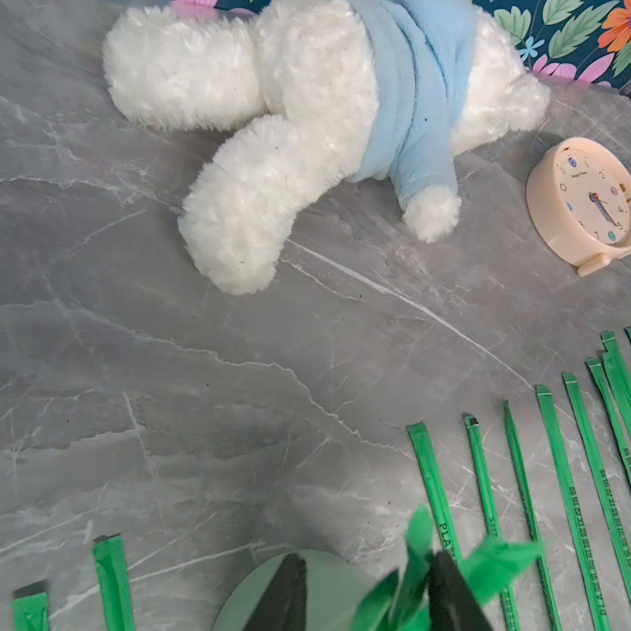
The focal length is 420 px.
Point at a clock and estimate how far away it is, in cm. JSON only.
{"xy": [582, 191], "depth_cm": 42.9}
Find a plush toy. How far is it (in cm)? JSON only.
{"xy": [357, 85], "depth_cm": 25.5}
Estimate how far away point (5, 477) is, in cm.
21.5
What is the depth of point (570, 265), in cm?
43.2
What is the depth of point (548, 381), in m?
0.37
